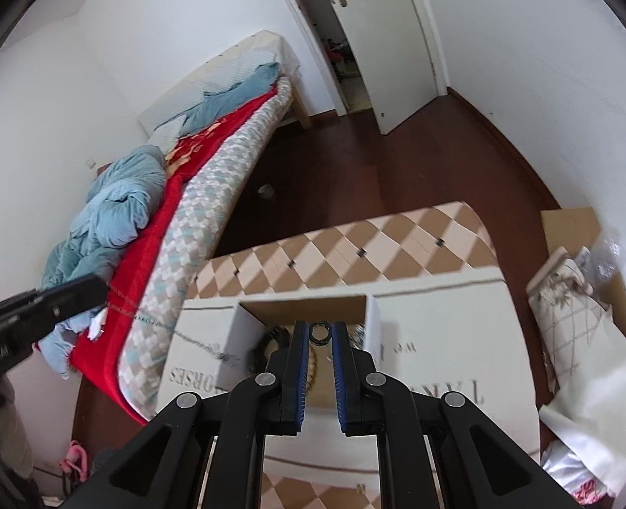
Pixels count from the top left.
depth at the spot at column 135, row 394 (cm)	39.0
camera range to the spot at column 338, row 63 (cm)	289.1
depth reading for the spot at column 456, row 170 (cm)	103.8
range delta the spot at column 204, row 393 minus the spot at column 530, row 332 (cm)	-18.7
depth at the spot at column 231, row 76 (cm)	157.0
